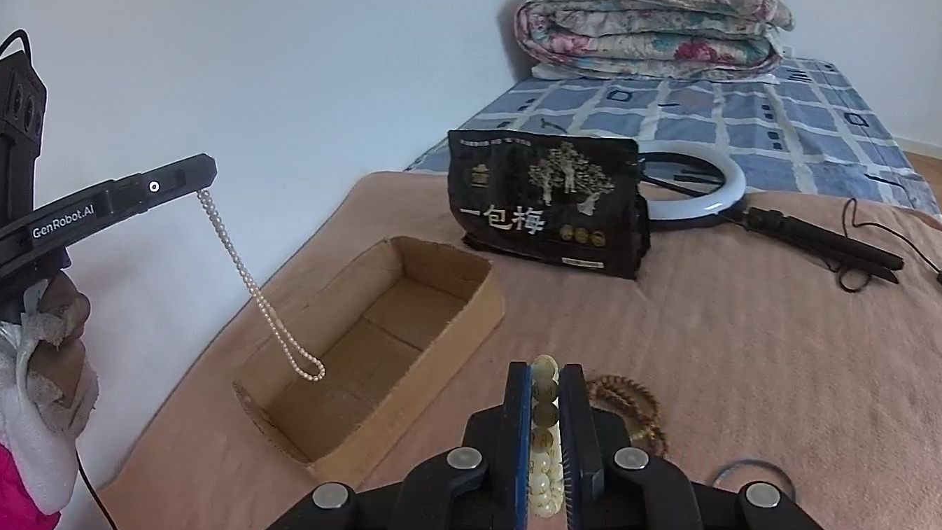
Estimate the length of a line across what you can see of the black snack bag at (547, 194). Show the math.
Real size: about 14.4 cm
Opposite edges: (543, 262), (552, 135)
Size in the image = sqrt((552 - 543)^2 + (262 - 135)^2) = 127 px
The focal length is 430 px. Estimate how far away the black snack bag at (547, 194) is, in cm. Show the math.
Depth = focal length * real size / size in the image = 430 * 14.4 / 127 = 48.8 cm
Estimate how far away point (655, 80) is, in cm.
104.1
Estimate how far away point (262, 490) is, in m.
0.307
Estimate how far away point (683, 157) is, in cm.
64.8
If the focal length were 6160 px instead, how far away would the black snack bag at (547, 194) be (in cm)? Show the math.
Depth = focal length * real size / size in the image = 6160 * 14.4 / 127 = 698.5 cm
